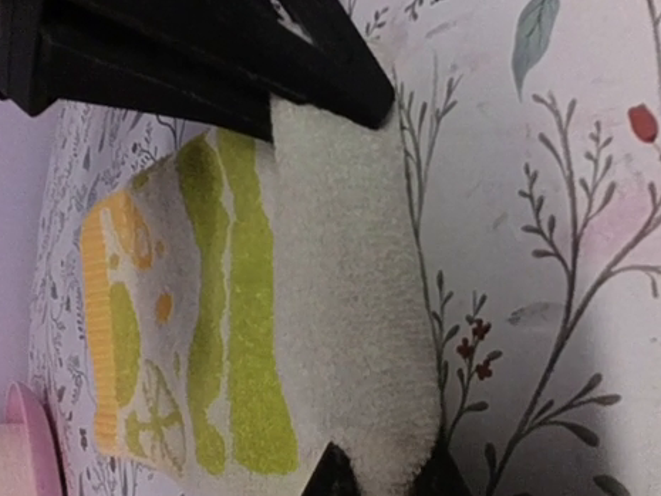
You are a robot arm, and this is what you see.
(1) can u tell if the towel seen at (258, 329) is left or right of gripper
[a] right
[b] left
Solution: b
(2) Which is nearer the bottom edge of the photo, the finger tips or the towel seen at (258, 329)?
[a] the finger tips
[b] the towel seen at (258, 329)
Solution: a
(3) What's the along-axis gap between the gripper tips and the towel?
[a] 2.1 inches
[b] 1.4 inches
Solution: b
